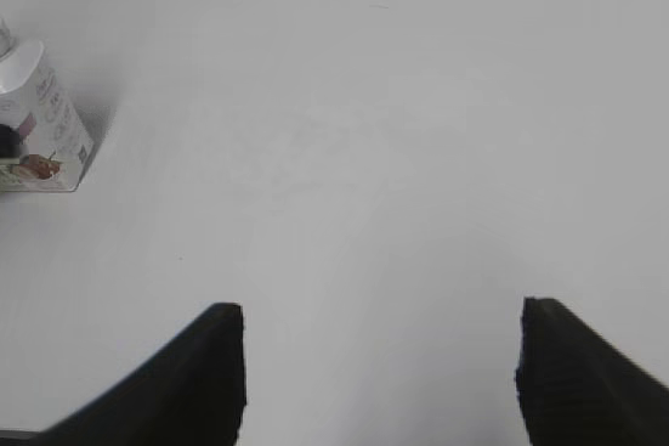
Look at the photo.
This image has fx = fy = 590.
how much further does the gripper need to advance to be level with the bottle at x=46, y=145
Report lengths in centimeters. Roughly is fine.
28 cm
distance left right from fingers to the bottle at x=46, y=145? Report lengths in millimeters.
216 mm to the left
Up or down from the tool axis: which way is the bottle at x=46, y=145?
down
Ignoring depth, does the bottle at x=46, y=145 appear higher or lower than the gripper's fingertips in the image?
higher
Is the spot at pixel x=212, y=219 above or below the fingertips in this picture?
above
